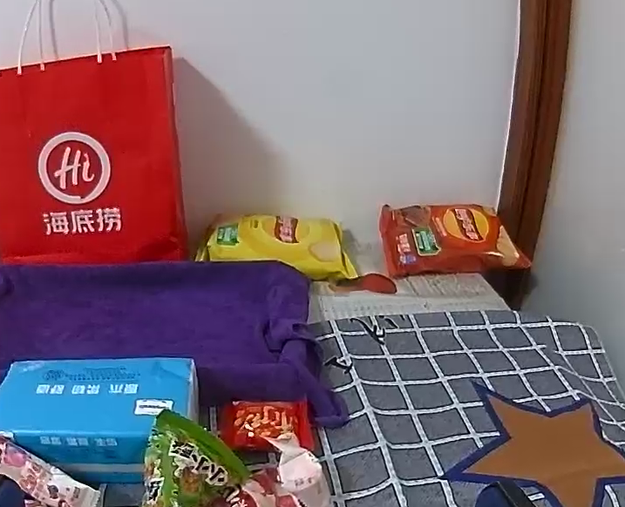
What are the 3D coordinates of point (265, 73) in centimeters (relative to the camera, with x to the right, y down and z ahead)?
(-5.4, -22.6, 64.7)

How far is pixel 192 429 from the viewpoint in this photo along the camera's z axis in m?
0.323

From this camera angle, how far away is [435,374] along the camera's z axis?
1.586ft

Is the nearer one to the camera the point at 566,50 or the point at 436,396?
the point at 436,396

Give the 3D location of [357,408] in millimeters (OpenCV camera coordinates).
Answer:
(39, 127, 434)

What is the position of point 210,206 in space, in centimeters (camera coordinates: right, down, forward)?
(-13.5, -6.4, 71.2)

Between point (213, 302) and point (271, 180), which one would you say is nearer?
point (213, 302)

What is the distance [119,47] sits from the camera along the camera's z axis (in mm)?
594

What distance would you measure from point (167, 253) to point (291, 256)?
14.5 cm

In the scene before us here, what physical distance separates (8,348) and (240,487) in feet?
0.972

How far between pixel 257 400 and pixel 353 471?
102 millimetres

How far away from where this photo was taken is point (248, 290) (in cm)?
58.8

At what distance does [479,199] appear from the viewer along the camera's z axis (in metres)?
0.779

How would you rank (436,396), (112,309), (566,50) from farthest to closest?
(566,50), (112,309), (436,396)

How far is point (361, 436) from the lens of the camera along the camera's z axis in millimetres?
402

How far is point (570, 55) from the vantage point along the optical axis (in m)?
0.621

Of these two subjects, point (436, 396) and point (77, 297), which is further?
point (77, 297)

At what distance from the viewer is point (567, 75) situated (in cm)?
63.8

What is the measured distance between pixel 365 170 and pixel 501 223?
202 mm

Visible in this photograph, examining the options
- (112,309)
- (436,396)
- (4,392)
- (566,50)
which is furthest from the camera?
(566,50)

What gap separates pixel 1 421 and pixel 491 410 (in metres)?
0.397

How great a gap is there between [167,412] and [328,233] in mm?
405

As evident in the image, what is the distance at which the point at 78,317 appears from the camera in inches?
21.26
